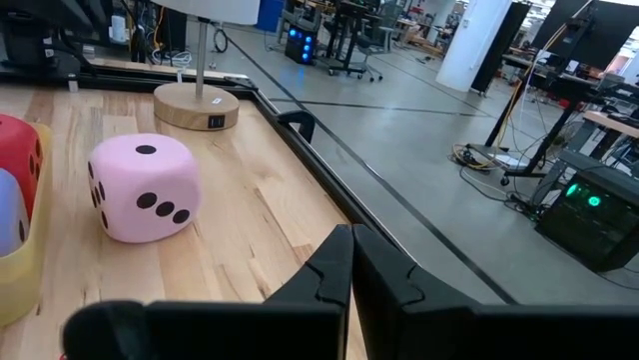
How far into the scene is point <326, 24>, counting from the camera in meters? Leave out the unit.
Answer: 4.85
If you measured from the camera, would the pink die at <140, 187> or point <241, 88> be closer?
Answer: pink die at <140, 187>
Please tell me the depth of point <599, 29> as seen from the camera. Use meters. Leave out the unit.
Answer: 2.24
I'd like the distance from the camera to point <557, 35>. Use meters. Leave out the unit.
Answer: 2.43
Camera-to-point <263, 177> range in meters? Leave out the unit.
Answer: 0.46
